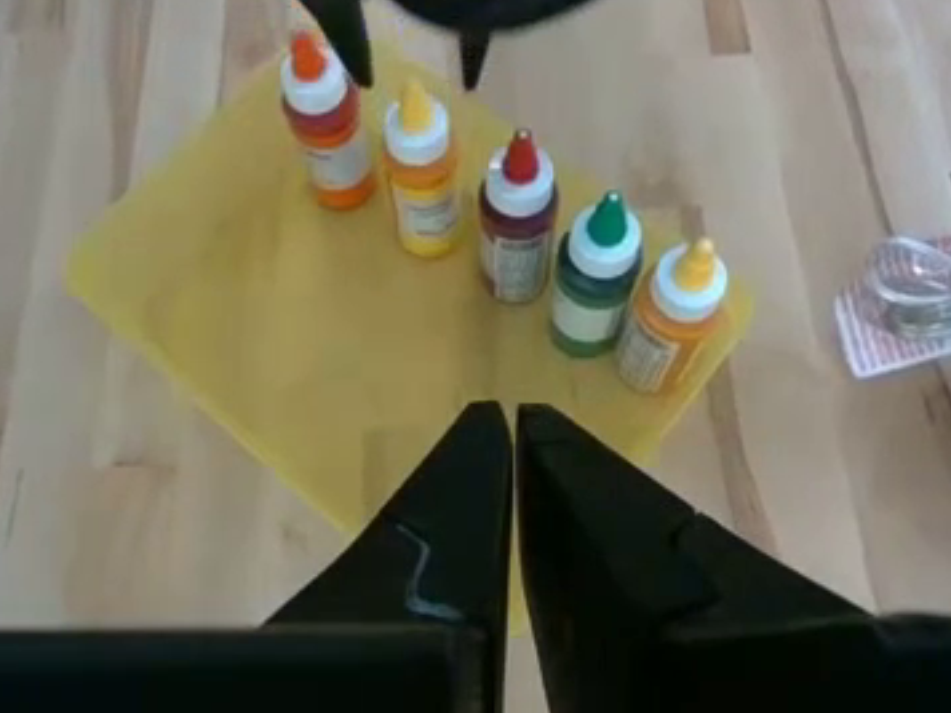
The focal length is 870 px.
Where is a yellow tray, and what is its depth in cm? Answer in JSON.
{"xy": [329, 337], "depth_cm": 43.3}
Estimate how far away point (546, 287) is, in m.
0.438
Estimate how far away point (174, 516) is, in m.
0.401
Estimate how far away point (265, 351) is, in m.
0.432
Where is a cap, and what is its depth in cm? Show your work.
Location: (602, 241)
Opposite edges: (572, 262), (637, 219)
Apparent span = sqrt((637 - 572)^2 + (262 - 219)^2) = 78 px
Physical span: about 3.0 cm
Distance from the camera = focal length * physical span / apparent span = 870 * 3.0 / 78 = 33.5 cm
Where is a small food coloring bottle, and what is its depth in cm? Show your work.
Location: (319, 92)
Opposite edges: (293, 127), (358, 113)
Apparent span = sqrt((358 - 293)^2 + (127 - 113)^2) = 66 px
Physical span: about 3.0 cm
Distance from the camera = focal length * physical span / apparent span = 870 * 3.0 / 66 = 39.5 cm
